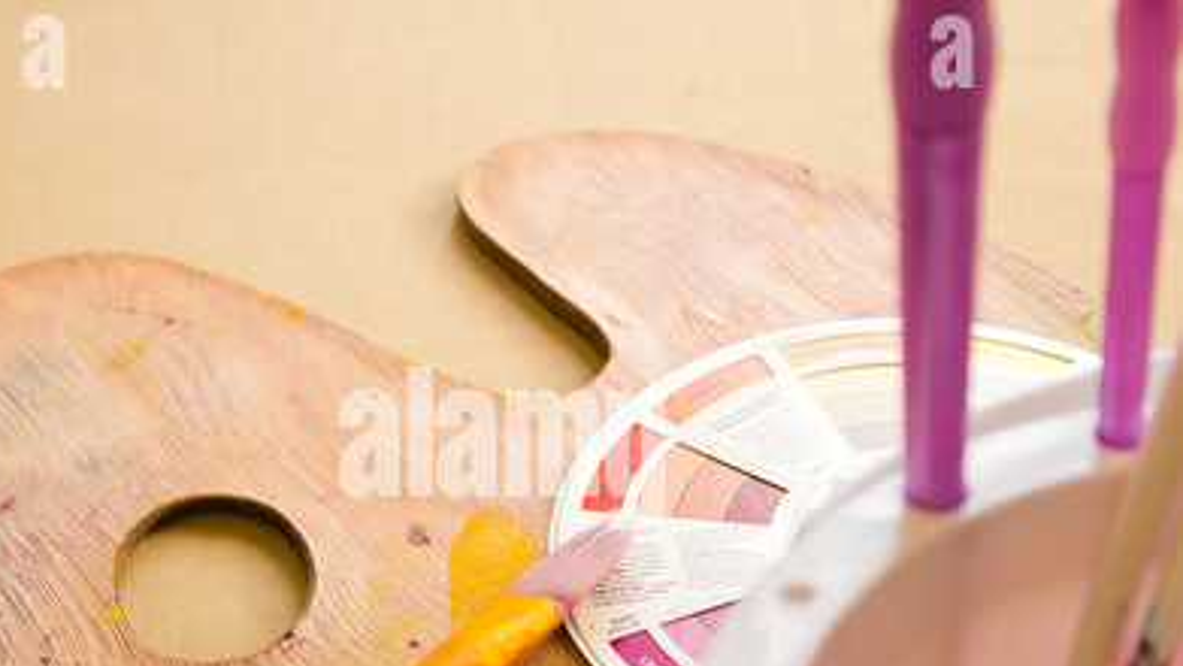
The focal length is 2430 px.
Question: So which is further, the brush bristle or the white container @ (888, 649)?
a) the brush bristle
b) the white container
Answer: a

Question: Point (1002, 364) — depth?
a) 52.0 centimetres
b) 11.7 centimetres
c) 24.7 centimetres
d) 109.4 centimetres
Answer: a

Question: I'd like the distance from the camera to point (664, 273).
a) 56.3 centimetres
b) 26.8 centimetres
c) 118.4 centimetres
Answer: a

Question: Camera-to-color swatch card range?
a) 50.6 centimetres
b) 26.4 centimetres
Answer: a

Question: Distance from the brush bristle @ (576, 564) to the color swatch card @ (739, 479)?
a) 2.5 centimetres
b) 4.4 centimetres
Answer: b

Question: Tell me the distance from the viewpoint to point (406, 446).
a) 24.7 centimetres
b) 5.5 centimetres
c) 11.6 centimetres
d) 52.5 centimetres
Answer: d

